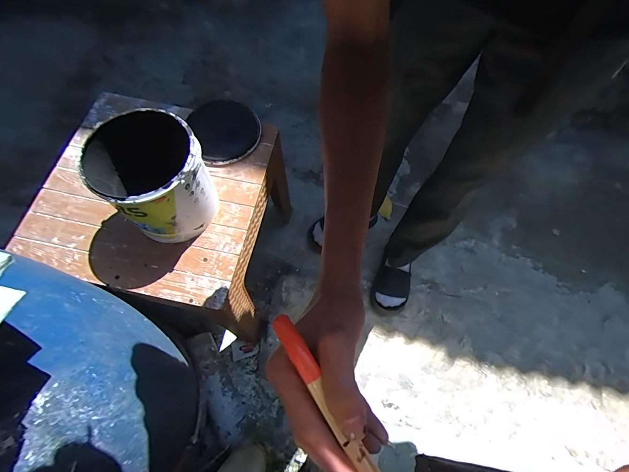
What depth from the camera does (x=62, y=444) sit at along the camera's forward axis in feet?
1.102

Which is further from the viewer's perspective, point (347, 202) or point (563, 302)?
point (563, 302)

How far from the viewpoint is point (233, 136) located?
2.447 ft

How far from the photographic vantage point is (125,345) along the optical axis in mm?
482

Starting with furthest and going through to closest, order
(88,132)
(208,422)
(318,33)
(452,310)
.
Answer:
(318,33) → (452,310) → (208,422) → (88,132)

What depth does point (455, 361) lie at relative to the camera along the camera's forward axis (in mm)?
1003

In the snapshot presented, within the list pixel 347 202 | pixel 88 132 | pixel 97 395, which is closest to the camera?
pixel 347 202

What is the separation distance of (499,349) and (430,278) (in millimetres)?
299

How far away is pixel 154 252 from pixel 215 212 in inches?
5.66

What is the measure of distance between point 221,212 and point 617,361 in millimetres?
1311

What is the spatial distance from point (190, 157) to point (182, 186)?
0.049 m

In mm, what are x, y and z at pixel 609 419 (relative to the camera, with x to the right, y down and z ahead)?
(874, 543, 956)

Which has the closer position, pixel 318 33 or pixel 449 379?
pixel 449 379

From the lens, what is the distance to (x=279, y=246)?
114.6cm

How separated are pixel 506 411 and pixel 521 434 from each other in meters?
0.067

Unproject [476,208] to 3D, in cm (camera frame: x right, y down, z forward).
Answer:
(62.6, -10.5, 124.7)

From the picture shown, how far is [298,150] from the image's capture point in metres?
1.355

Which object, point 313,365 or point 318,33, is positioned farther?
point 318,33

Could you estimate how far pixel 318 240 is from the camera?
3.656 ft

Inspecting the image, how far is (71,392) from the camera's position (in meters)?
0.355

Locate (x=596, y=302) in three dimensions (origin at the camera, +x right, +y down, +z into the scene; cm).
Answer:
(98.7, 23.4, 112.6)

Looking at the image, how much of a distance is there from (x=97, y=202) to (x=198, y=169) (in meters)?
0.288

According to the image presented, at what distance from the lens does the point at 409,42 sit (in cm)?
46.3
